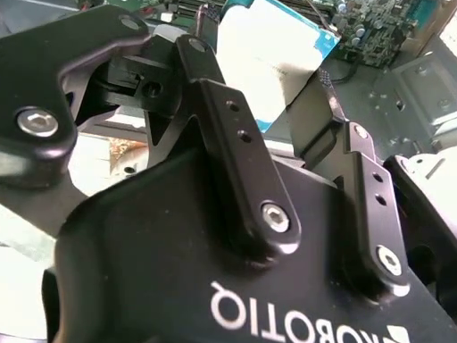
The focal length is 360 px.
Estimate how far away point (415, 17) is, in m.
0.311
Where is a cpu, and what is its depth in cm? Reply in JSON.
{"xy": [280, 46], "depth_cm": 13.0}
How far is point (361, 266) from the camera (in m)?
0.066
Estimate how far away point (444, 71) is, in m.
0.268
